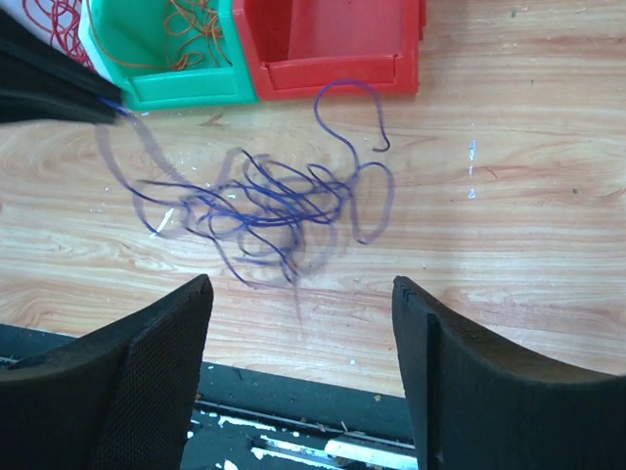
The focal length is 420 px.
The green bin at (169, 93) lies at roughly 0.34 m from the camera.
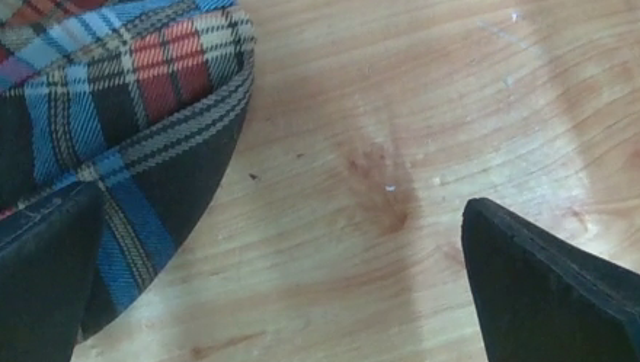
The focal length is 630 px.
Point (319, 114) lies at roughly 0.17 m from the camera.
